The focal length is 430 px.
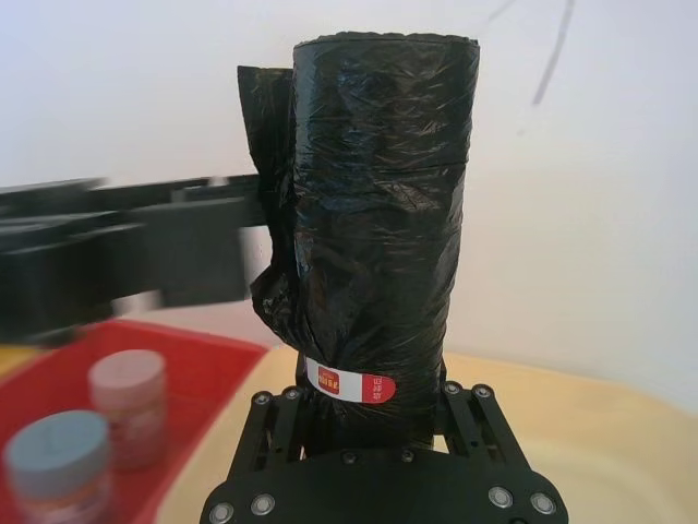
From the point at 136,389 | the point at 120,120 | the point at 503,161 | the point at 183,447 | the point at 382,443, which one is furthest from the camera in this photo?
the point at 120,120

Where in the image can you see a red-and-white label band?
(351, 384)

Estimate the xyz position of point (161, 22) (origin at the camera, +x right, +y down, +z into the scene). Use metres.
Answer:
(-0.185, -0.236, 0.421)

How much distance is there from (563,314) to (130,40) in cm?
51.5

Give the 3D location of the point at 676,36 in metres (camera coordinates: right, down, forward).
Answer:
(0.266, -0.182, 0.347)

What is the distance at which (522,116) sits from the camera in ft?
1.259

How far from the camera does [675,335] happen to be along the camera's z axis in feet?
1.344

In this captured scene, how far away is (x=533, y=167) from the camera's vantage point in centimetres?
39.4

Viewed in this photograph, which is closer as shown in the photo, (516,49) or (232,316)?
(516,49)

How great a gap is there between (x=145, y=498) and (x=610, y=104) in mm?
490

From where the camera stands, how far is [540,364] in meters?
0.441

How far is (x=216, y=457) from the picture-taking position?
268 mm

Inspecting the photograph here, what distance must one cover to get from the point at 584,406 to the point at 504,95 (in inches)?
11.43

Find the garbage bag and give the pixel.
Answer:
(375,219)

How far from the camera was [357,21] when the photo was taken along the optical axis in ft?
1.268

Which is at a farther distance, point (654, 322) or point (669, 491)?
point (654, 322)

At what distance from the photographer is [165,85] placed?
0.439 meters

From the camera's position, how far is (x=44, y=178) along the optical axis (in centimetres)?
49.9

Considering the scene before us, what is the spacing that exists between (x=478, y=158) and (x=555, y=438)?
0.271m
